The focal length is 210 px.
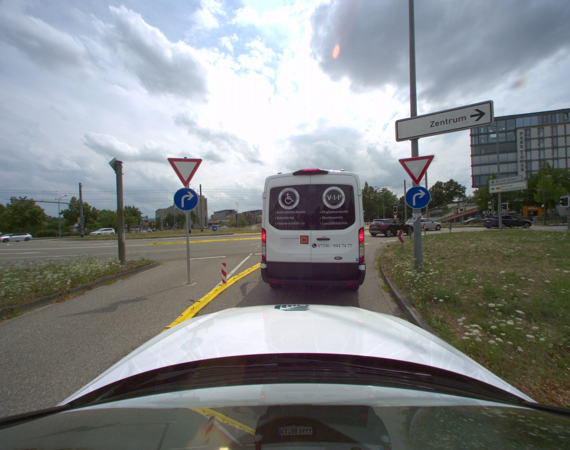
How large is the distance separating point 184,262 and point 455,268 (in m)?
9.14

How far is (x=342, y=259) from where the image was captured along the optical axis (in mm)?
3866

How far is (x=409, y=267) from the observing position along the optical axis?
5.03 m

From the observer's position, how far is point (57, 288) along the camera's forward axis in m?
4.60

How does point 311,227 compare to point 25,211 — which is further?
point 25,211

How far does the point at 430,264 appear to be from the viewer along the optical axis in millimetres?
6224

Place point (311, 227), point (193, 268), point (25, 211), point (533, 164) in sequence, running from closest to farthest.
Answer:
point (311, 227) → point (193, 268) → point (25, 211) → point (533, 164)

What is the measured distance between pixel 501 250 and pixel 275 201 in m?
8.97

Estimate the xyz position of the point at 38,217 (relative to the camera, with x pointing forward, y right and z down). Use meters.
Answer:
(47.31, -55.58, -1.31)

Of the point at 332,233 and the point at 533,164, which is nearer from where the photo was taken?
the point at 332,233

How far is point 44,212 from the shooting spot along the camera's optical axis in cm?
4984

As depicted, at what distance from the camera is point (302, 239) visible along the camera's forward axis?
3.95 metres

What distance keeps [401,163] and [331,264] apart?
377 centimetres

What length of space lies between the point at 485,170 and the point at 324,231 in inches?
3162

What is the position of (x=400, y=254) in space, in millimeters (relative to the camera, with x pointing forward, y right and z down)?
(7893, 4138, 1131)

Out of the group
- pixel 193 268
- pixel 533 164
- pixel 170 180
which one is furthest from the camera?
pixel 533 164

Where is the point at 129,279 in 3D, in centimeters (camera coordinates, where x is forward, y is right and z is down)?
(602, -451, 156)

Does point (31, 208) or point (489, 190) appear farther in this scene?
point (31, 208)

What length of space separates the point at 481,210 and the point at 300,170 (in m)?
78.8

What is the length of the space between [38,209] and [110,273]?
2679 inches

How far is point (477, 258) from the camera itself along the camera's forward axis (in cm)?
675

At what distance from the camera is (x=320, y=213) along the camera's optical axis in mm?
3980

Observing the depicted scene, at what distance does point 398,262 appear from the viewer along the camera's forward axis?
6547 millimetres
